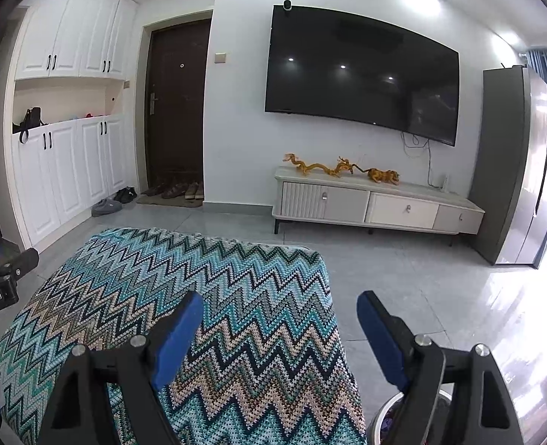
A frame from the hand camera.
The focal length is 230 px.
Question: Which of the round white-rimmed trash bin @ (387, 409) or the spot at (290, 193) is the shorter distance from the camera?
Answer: The round white-rimmed trash bin @ (387, 409)

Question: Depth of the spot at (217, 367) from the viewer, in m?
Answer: 0.244 m

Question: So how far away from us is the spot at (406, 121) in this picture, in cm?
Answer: 140.6 cm

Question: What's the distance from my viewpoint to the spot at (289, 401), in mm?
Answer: 205 mm

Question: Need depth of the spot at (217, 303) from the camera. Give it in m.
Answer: 0.351 m

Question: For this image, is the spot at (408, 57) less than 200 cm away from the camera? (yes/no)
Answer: Yes

